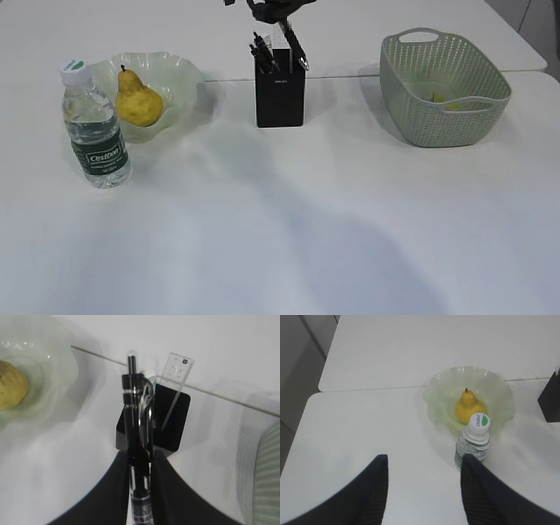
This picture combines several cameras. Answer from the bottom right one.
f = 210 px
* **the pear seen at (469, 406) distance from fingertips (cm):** 39.4
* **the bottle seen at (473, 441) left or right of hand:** right
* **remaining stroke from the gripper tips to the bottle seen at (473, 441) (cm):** 22.4
